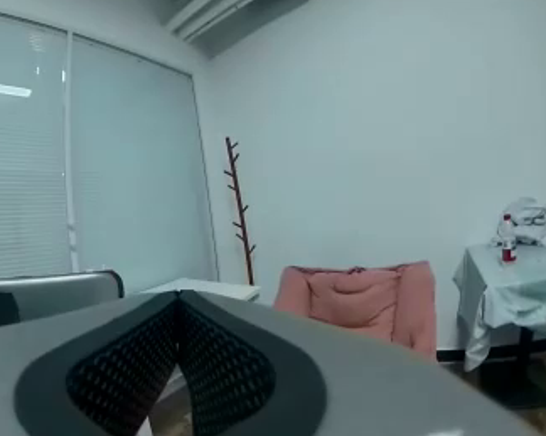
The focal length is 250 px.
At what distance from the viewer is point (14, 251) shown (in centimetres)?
76.2

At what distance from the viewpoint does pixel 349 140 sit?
5.531ft

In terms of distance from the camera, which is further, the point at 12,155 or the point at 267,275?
the point at 267,275

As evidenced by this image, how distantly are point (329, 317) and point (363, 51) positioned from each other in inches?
63.00

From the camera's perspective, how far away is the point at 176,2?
1.704 metres

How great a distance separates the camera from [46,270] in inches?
35.14

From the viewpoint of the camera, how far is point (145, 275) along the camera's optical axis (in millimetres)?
1408

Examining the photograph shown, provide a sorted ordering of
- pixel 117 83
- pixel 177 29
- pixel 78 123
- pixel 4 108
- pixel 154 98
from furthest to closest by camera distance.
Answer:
pixel 177 29 > pixel 154 98 > pixel 117 83 > pixel 78 123 > pixel 4 108

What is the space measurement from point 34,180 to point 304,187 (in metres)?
1.665

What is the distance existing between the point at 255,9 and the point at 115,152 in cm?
177.3

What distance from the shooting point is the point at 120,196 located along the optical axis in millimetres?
1269

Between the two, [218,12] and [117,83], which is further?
[218,12]

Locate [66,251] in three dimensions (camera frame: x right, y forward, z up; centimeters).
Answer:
(-97.7, 98.2, -21.1)

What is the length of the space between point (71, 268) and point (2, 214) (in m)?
0.432

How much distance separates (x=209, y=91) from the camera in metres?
2.048

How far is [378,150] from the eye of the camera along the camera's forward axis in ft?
5.319

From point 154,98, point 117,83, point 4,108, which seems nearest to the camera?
point 4,108

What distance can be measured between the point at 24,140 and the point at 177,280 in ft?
4.065

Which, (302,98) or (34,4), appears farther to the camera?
(302,98)

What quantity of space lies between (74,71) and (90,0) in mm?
645

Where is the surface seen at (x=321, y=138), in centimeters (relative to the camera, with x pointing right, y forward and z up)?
(34.7, 176.3, 53.0)

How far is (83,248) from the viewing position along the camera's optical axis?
1061 millimetres

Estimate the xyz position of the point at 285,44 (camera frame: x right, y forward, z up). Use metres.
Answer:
(0.178, 1.768, 1.329)
